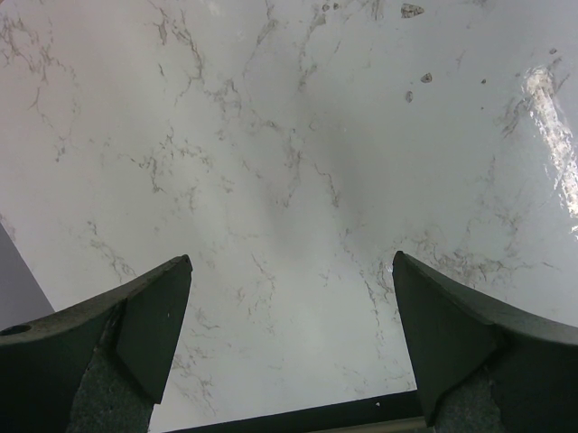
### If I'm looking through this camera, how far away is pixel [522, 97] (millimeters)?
Somewhere near 173 mm.

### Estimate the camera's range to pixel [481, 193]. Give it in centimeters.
Roughly 19.1 cm from the viewpoint.

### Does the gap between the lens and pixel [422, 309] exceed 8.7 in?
No

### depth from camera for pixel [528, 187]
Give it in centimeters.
Roughly 18.4 cm from the viewpoint.

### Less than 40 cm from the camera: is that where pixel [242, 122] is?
Yes

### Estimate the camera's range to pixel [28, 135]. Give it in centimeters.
I'd say 26.3 cm.

